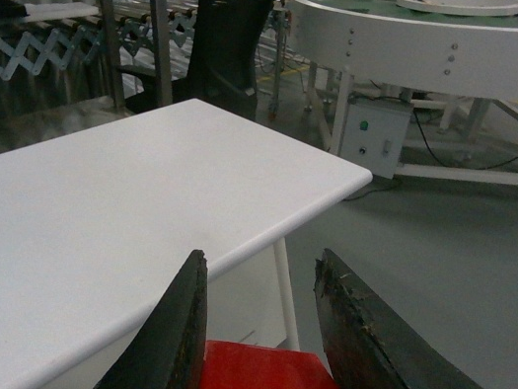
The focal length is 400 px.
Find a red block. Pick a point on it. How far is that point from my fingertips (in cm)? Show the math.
Where the fingertips would meet: at (257, 274), depth: about 10.1 cm
Red block: at (266, 376), depth: about 7.9 cm
Forward = object depth - fingertip depth = 7.9 - 10.1 = -2.2 cm
Right of the fingertips: about 0.0 cm
Down from the fingertips: about 1.5 cm
Straight-line distance = sqrt(forward^2 + right^2 + down^2) = sqrt((-2.2)^2 + 0.0^2 + 1.5^2) = 2.7 cm
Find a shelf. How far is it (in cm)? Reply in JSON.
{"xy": [159, 27], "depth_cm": 119.1}
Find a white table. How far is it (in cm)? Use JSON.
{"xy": [99, 194], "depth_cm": 61.5}
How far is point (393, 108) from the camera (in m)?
1.666
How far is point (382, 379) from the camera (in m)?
0.071
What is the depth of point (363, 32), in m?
1.542
